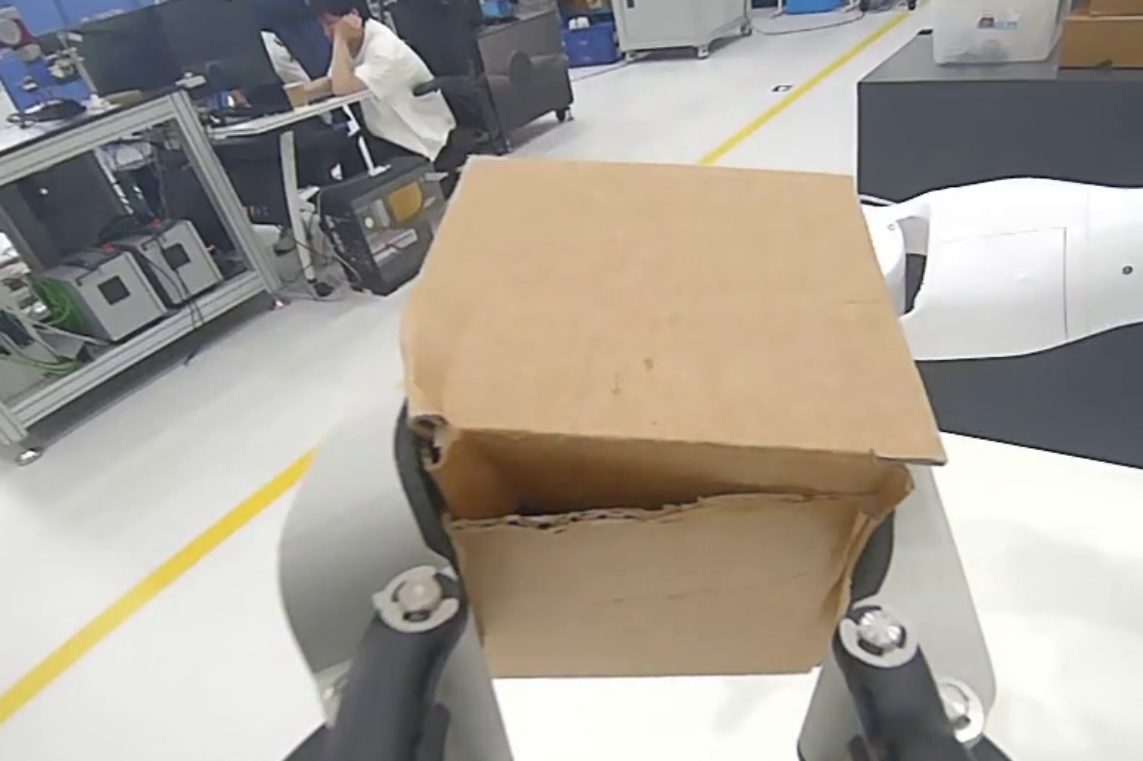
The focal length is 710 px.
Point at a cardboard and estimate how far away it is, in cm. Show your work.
Position in the image: (664, 394)
Edges: (412, 416), (931, 416)
Span in the image = 931 - 412 = 519 px
Physical span ≈ 7.3 cm
Depth = focal length * physical span / span in the image = 710 * 7.3 / 519 = 10.0 cm
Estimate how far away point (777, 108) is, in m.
4.289
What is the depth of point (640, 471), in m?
0.100
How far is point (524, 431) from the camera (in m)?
0.095
